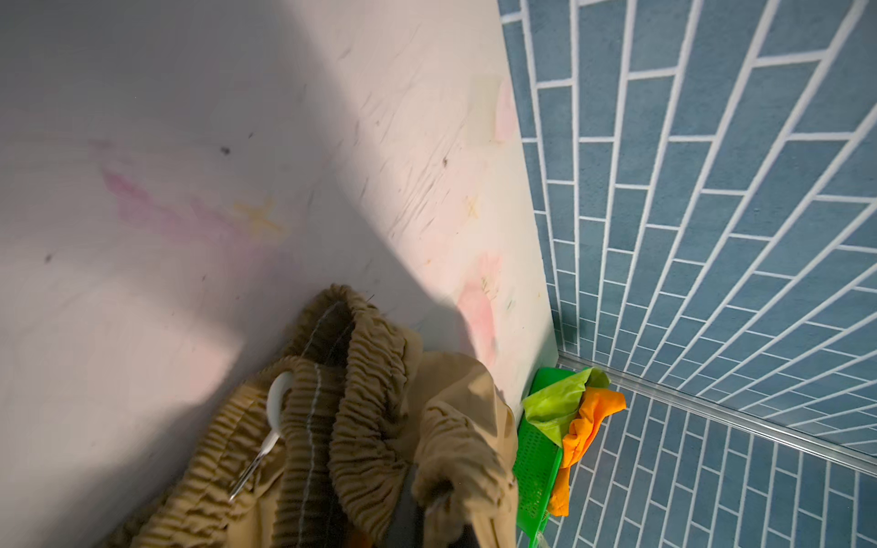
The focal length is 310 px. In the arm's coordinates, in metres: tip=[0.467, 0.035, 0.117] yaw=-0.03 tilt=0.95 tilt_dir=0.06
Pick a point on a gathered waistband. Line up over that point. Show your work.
Gathered waistband: pixel (361, 403)
Going straight down, the gripper lands at: (250, 358)
Gap right in the picture: about 0.016 m
Gap up in the picture: about -0.010 m
Picture right, in the arm's axes = (cos(yaw), sin(yaw)) = (cos(-0.03), sin(-0.03)) = (1.000, -0.030)
Picture up, in the arm's axes = (-sin(yaw), cos(yaw)) = (0.030, 1.000)
Move = gap right * picture right + gap up * picture up = 0.016 * (1.000, -0.030) + (-0.010) * (0.030, 1.000) = (0.016, -0.010) m
New position = tip + move = (0.467, 0.035) + (0.016, -0.010) = (0.483, 0.025) m
Length of the move = sqrt(0.016^2 + (-0.010)^2) = 0.019 m
Lined up before moving (within 0.02 m)? 0.019 < 0.02, so yes
